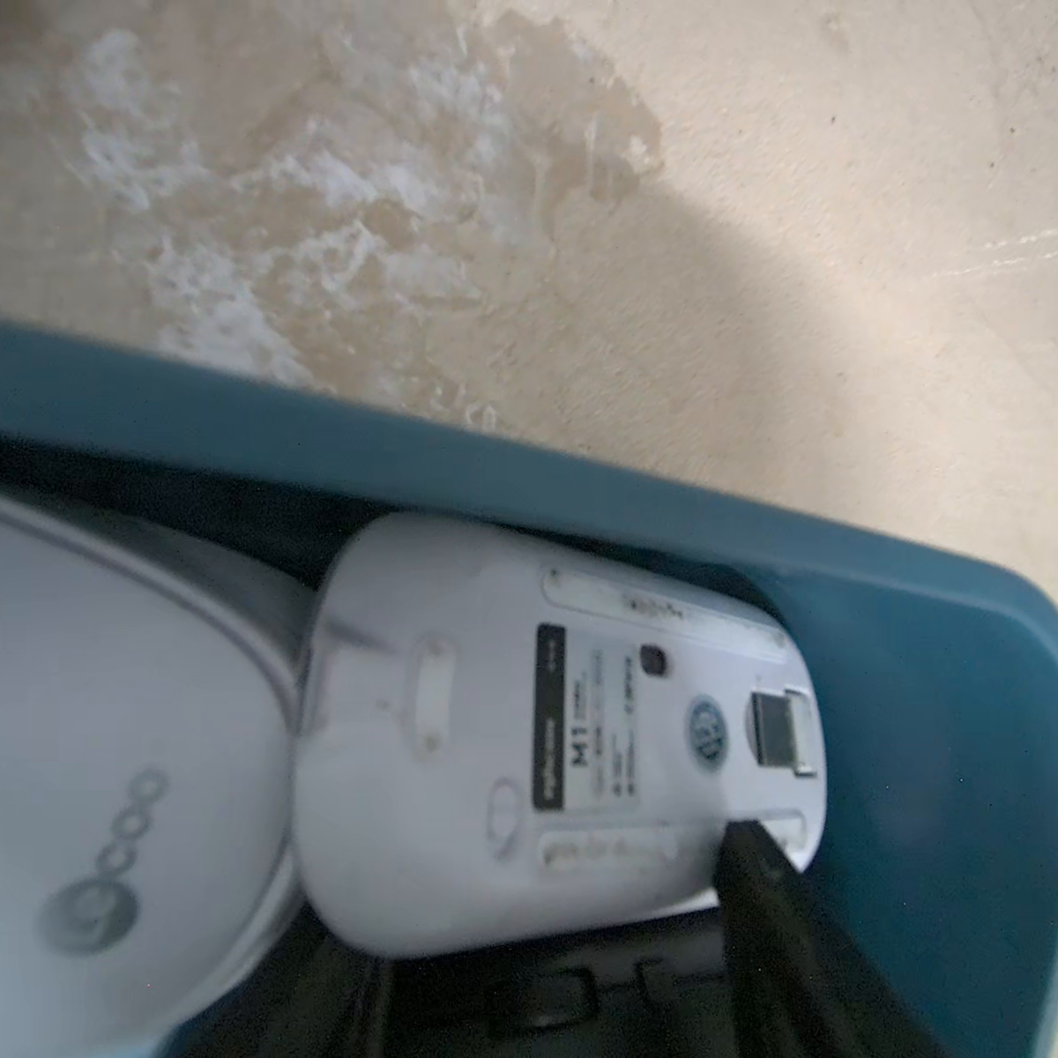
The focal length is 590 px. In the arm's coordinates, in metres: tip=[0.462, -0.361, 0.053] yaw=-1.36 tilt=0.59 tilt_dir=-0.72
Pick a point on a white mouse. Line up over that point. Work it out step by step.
White mouse: pixel (482, 733)
Going straight down, the gripper lands at: (568, 847)
Offset right in the picture ≈ -0.019 m
Offset up in the picture ≈ 0.031 m
Picture right, in the arm's axes = (cos(yaw), sin(yaw)) = (cos(-1.36), sin(-1.36)) = (0.209, -0.978)
Picture up, in the arm's axes = (-sin(yaw), cos(yaw)) = (0.978, 0.209)
Move = offset right × picture right + offset up × picture up = -0.019 × (0.209, -0.978) + 0.031 × (0.978, 0.209) = (0.026, 0.025) m
Target = tip + move = (0.462, -0.361) + (0.026, 0.025) = (0.488, -0.336) m
Distance to move = √(0.026² + 0.025²) = 0.036 m
Lined up before the move (within 0.02 m)? 0.036 ≥ 0.02, so no
